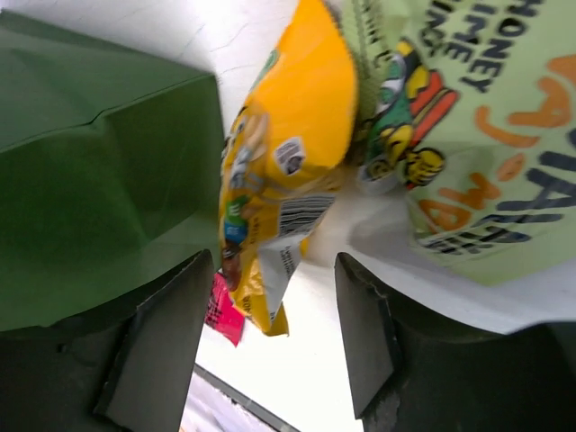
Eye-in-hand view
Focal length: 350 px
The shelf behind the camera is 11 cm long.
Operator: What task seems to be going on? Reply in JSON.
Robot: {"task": "picking up a crumpled packet"}
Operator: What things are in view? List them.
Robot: Dark green box-like object, packets, small pinkish-red item, black gripper fingers, white surface
Operator: From where this photo was taken, how far away is pixel <374, 167> in centimetres?
Robot: approximately 9.3 centimeters
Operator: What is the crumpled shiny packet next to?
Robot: It is next to a dark green box-like object.
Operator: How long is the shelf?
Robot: The shelf is 11 cm long.
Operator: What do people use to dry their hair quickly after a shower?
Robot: A hair dryer
